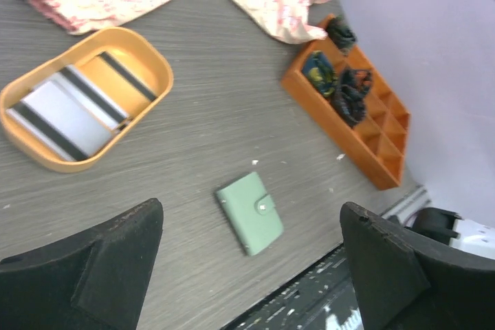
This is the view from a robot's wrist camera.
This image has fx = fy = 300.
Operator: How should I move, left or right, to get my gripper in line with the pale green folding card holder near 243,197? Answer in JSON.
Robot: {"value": "left"}
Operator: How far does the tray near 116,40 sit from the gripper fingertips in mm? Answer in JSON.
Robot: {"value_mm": 328}
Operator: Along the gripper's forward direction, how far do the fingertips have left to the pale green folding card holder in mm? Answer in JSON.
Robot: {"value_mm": 158}
